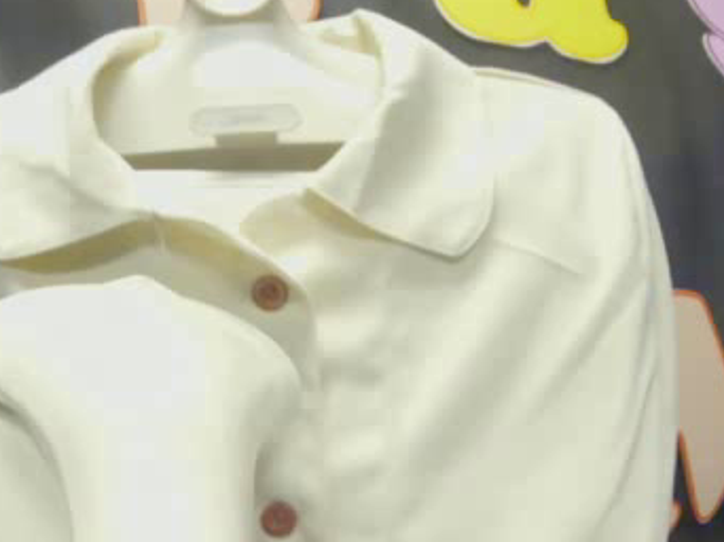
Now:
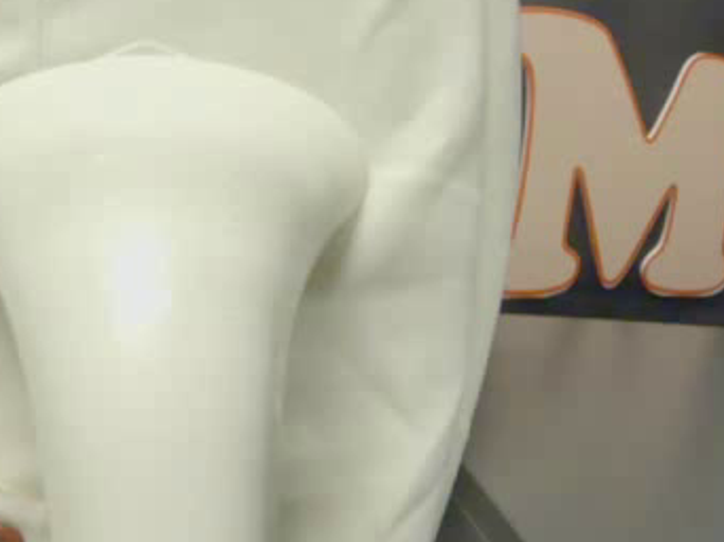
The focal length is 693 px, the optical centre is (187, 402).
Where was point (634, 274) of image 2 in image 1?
out of view
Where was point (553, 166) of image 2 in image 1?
[656, 423]
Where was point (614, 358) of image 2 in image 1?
out of view
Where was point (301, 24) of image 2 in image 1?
[558, 515]
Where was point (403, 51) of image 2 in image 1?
[613, 520]
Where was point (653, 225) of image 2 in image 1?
out of view
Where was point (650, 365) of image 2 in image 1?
out of view
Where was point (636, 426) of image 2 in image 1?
out of view
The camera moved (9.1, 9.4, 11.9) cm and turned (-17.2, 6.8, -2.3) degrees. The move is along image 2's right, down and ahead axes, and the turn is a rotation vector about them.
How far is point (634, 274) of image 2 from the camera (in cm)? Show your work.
In image 1: out of view, so can't triangulate
Depth ~ 56.1 cm
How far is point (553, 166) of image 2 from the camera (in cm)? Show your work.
In image 1: (656, 423)
Lens distortion: too large to triangulate
Depth ~ 51.8 cm
